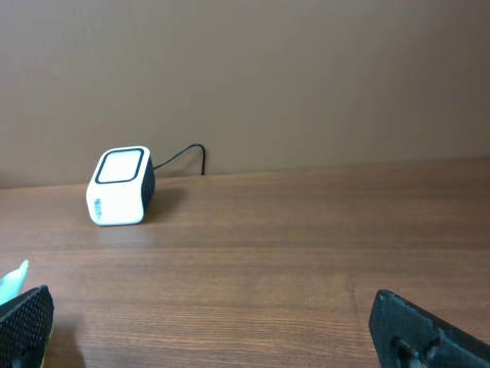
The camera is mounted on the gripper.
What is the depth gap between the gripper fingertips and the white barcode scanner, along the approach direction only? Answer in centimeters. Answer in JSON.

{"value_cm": 38.6}

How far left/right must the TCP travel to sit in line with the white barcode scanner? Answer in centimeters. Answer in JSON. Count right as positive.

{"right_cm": -13.7}

